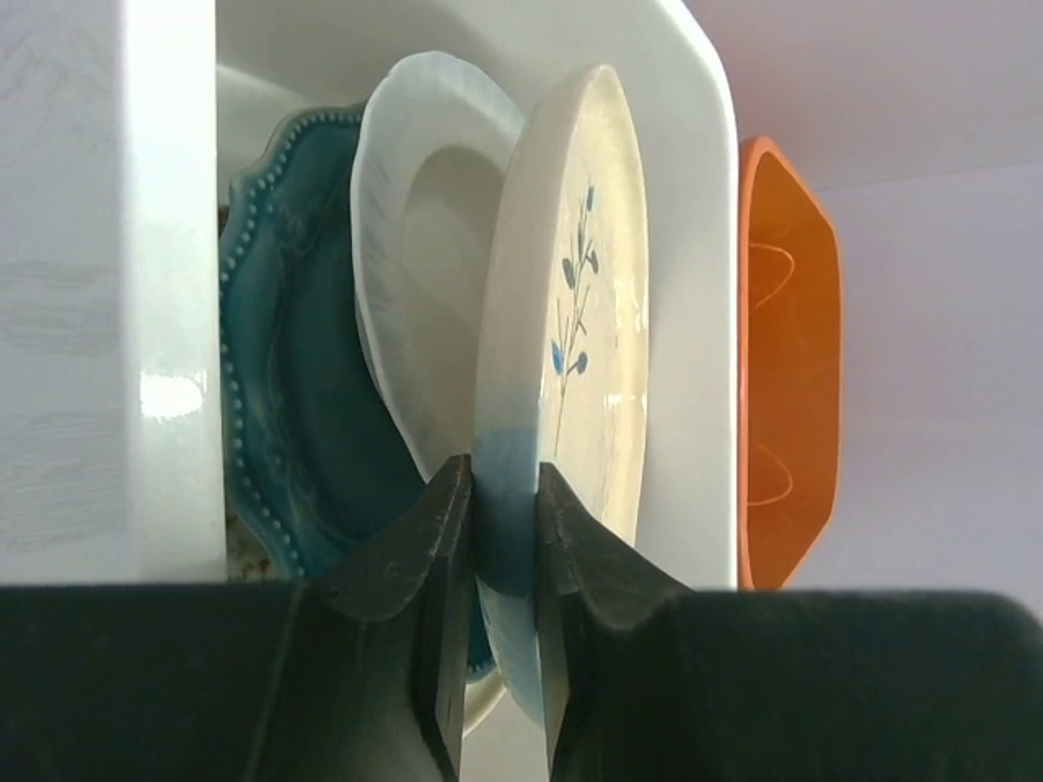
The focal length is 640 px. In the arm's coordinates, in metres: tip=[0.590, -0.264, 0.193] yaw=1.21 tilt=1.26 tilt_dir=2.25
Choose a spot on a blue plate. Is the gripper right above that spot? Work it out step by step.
Blue plate: at (320, 471)
Where the gripper would land: (316, 468)
Offset right in the image ≈ 0.004 m
Offset up in the image ≈ -0.001 m
Image right, in the arm's axes = (cos(yaw), sin(yaw)) = (cos(1.21), sin(1.21)) = (0.353, 0.936)
Image up, in the arm's axes = (-sin(yaw), cos(yaw)) = (-0.936, 0.353)
Move = offset right × image right + offset up × image up = 0.004 × (0.353, 0.936) + (-0.001) × (-0.936, 0.353) = (0.002, 0.003) m
New position = tip + move = (0.590, -0.264) + (0.002, 0.003) = (0.592, -0.261) m
Length of the move = √(0.002² + 0.003²) = 0.004 m
Lined up (within 0.02 m)? 0.004 < 0.02, so yes
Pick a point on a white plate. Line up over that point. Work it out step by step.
White plate: at (556, 210)
Where the gripper would land: (316, 468)
Offset right in the image ≈ -0.020 m (measured in the arm's xy plane; from this camera angle, the point appears right of the landing spot)
Offset up in the image ≈ 0.051 m
Image right, in the arm's axes = (cos(yaw), sin(yaw)) = (cos(1.21), sin(1.21)) = (0.353, 0.936)
Image up, in the arm's axes = (-sin(yaw), cos(yaw)) = (-0.936, 0.353)
Move = offset right × image right + offset up × image up = -0.020 × (0.353, 0.936) + 0.051 × (-0.936, 0.353) = (-0.055, -0.001) m
New position = tip + move = (0.590, -0.264) + (-0.055, -0.001) = (0.535, -0.265) m
Length of the move = √((-0.055)² + (-0.001)²) = 0.055 m
Lined up already (within 0.02 m)? 0.055 ≥ 0.02, so no
